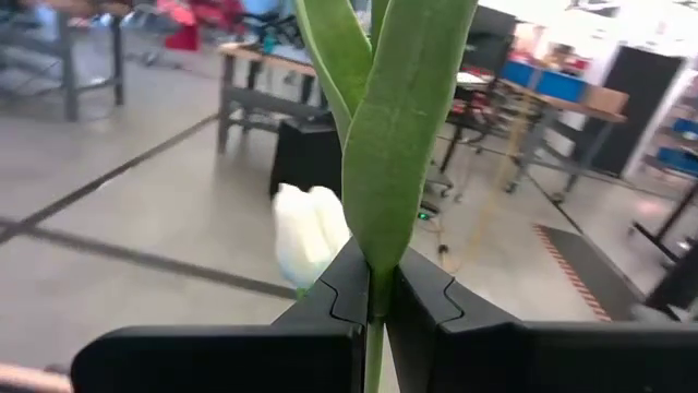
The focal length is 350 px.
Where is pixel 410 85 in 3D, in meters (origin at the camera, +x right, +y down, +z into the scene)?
(0.013, -0.022, 0.073)

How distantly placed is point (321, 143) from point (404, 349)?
221.3cm

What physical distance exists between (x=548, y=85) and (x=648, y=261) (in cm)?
173.4

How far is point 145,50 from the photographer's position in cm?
468.5

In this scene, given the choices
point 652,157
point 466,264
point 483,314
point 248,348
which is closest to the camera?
point 248,348

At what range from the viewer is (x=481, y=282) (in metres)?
2.16

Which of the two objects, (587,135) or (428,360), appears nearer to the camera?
(428,360)

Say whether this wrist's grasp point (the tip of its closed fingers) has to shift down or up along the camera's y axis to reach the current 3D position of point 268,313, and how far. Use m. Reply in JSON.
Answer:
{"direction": "down", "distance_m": 0.520}

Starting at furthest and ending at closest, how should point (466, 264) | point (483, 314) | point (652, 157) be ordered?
point (652, 157), point (466, 264), point (483, 314)

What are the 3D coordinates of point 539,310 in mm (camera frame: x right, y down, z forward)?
(1114, 676, 2035)

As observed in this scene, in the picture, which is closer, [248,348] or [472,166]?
[248,348]

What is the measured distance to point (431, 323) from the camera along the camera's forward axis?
6.1cm

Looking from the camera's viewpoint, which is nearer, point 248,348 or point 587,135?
point 248,348

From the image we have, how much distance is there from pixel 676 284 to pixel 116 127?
12.095ft

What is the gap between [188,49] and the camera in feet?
16.85

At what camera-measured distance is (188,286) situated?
161.8cm

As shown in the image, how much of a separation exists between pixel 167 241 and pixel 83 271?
0.38 meters

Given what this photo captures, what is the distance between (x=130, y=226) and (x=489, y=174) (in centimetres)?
347.6

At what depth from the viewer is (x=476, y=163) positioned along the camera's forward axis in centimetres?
418.6

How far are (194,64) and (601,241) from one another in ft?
17.41

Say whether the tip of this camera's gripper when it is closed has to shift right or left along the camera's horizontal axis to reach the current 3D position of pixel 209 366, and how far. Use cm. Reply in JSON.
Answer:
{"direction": "left", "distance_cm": 2.4}

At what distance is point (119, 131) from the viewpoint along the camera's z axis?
279.6cm

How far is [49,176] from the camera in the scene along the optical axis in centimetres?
208.4

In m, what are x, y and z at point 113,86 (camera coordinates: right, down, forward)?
(-2.192, -1.006, 3.289)

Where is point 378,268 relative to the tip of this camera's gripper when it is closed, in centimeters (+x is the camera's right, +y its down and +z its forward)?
(-0.3, 0.0, -2.2)

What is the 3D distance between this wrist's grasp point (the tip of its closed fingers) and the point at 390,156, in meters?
0.04

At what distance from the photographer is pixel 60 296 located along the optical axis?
4.636ft
